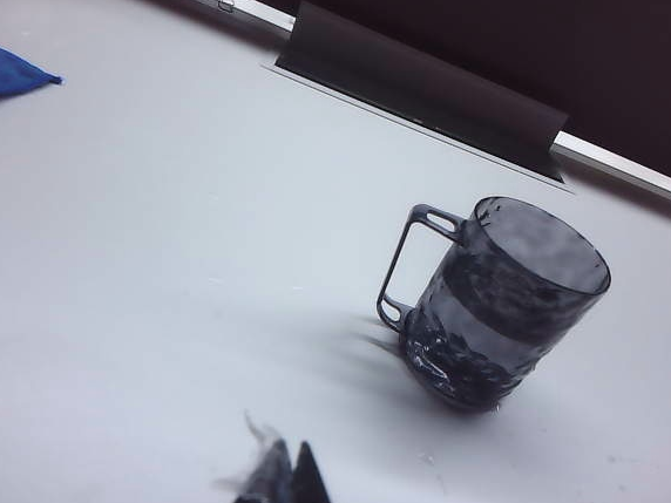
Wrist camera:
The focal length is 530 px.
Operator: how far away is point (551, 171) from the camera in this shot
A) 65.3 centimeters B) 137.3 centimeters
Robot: A) 65.3 centimeters
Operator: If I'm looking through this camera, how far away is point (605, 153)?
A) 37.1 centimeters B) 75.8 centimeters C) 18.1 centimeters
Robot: B) 75.8 centimeters
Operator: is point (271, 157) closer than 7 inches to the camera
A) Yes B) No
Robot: B) No
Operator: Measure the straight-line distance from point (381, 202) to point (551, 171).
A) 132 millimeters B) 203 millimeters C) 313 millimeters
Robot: C) 313 millimeters
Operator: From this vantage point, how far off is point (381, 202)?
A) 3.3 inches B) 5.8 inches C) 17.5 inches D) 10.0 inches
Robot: C) 17.5 inches
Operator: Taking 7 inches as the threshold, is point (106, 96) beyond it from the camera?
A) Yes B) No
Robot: A) Yes
